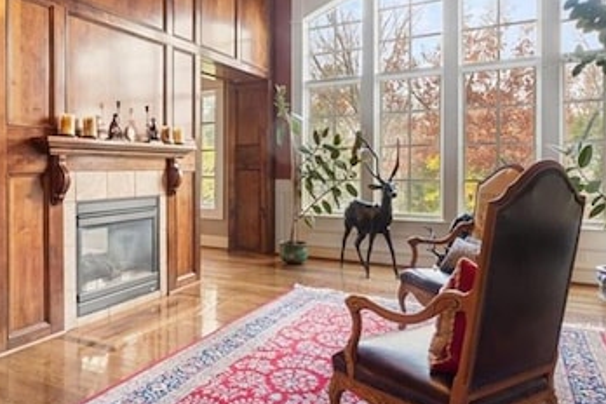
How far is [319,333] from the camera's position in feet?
11.6

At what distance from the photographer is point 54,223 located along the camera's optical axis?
125 inches

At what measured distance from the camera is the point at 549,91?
5426 millimetres

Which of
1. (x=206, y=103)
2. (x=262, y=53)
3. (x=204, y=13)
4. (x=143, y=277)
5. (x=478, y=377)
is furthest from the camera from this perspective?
(x=206, y=103)

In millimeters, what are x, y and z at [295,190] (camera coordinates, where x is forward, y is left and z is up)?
(6333, 145, 158)

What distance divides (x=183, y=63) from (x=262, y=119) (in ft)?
6.53

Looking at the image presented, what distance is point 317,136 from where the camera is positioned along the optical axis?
19.1 ft

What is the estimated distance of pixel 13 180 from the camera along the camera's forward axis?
2.85m

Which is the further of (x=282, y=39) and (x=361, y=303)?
(x=282, y=39)

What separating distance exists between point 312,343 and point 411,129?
3.41m

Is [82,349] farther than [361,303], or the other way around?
[82,349]

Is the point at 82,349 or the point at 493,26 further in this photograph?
the point at 493,26

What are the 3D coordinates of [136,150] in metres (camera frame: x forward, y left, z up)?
(3.80, 1.36, 0.42)

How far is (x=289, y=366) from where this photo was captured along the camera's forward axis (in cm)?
294

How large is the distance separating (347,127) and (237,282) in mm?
2499

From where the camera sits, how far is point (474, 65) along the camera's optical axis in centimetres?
570

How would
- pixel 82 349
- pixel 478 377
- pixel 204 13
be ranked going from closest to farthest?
pixel 478 377, pixel 82 349, pixel 204 13

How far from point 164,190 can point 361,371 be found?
9.65 feet

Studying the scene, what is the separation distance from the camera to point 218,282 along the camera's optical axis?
4927 millimetres

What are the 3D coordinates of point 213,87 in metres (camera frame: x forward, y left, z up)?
(7.12, 1.37, 1.72)

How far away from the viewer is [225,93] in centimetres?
662

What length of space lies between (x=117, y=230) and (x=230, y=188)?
291cm

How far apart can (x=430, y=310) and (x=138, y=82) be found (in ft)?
10.5
